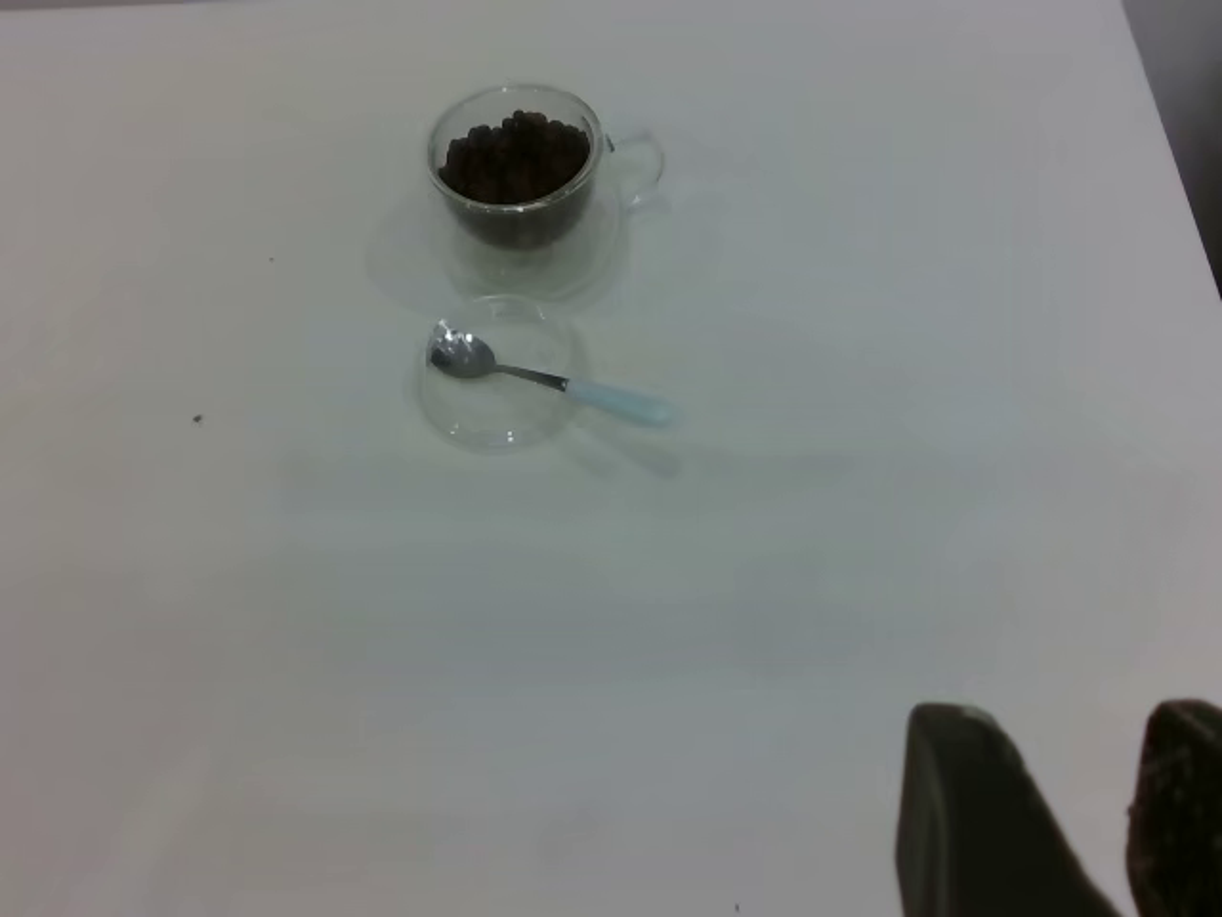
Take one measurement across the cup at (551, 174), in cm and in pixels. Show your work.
Real span ≈ 8.0 cm
Edge pixels: (509, 84), (575, 226)
Span in pixels = √((575 − 509)² + (226 − 84)²) = 157 px
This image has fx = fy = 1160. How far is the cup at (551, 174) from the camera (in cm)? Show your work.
Depth = focal length × real span / span in pixels = 1160 × 8.0 / 157 = 59.1 cm
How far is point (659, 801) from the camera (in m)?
0.465
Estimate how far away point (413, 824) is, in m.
0.467
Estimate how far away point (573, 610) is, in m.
0.512
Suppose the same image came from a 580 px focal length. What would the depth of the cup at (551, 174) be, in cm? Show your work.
Depth = focal length × real span / span in pixels = 580 × 8.0 / 157 = 29.6 cm
